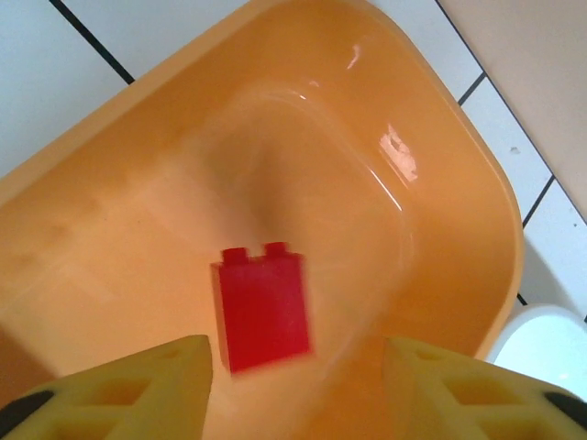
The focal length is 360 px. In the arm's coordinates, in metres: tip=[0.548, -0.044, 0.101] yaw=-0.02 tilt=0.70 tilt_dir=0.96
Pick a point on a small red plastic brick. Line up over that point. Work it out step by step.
Small red plastic brick: at (262, 307)
Where the gripper would land: (226, 315)
Offset right in the image ≈ 0.016 m
Offset up in the image ≈ 0.002 m
Image right, in the arm's axes = (cos(yaw), sin(yaw)) = (cos(-0.02), sin(-0.02)) = (1.000, -0.020)
Image up, in the arm's axes = (-sin(yaw), cos(yaw)) = (0.020, 1.000)
Move = offset right · image right + offset up · image up = 0.016 · (1.000, -0.020) + 0.002 · (0.020, 1.000) = (0.016, 0.002) m
Target = tip + move = (0.548, -0.044) + (0.016, 0.002) = (0.564, -0.042) m
Distance to move = √(0.016² + 0.002²) = 0.016 m
Lined up already (within 0.02 m)? 0.016 < 0.02, so yes
